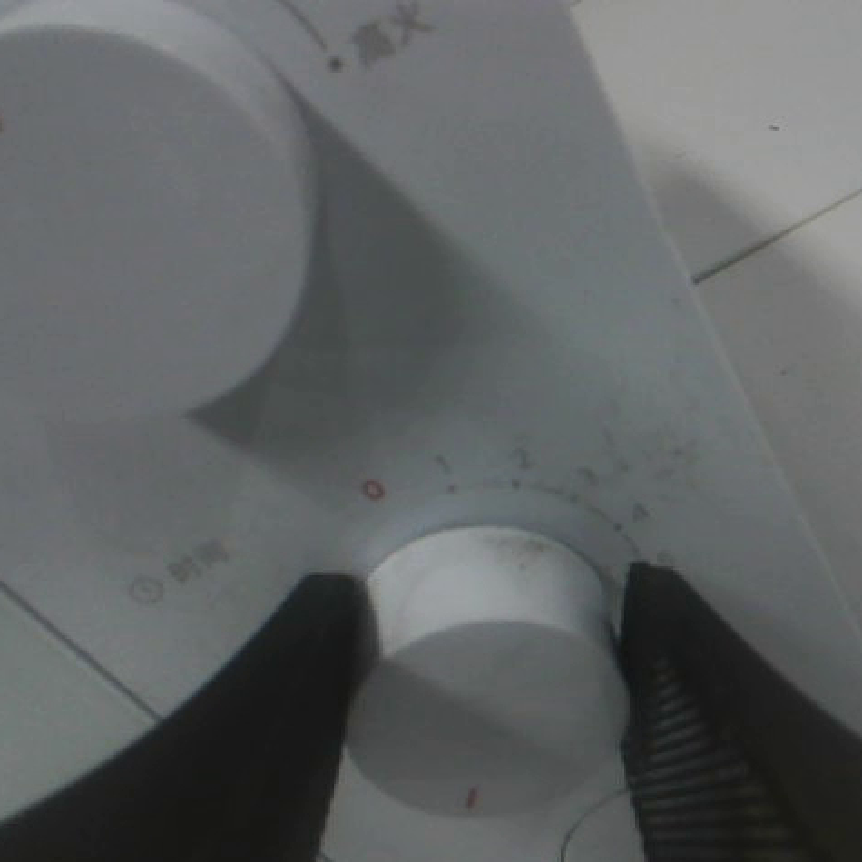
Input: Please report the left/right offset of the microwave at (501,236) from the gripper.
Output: 2 mm right
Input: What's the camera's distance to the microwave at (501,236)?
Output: 101 mm
